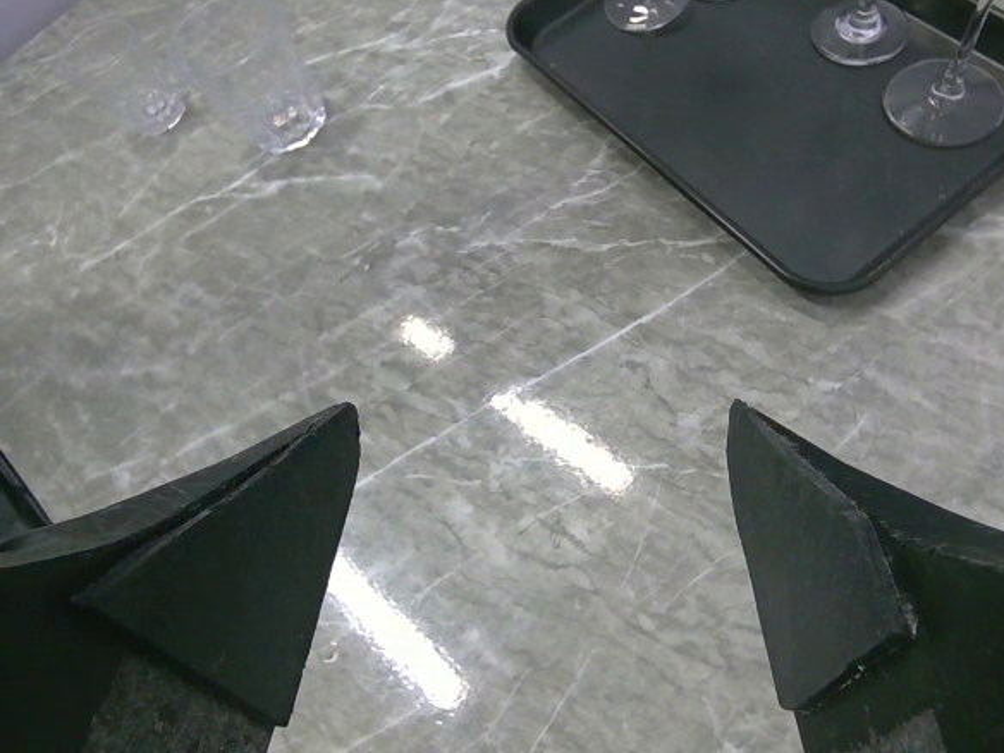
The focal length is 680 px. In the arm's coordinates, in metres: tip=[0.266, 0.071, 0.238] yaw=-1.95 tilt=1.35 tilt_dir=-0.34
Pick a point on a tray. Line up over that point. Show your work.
Tray: at (774, 134)
Spot straight below the gripper: (638, 568)
Gap right in the picture: about 0.104 m
Gap up in the picture: about 0.275 m
Picture right, in the arm's axes = (cos(yaw), sin(yaw)) = (cos(-1.95), sin(-1.95)) = (-0.370, -0.929)
Picture up, in the arm's axes = (-sin(yaw), cos(yaw)) = (0.929, -0.370)
Move = gap right * picture right + gap up * picture up = 0.104 * (-0.370, -0.929) + 0.275 * (0.929, -0.370) = (0.217, -0.198) m
Goal = tip + move = (0.266, 0.071) + (0.217, -0.198) = (0.483, -0.127) m
Length of the move = sqrt(0.217^2 + (-0.198)^2) = 0.294 m
Already lined up (within 0.02 m)? 0.294 >= 0.02, so no
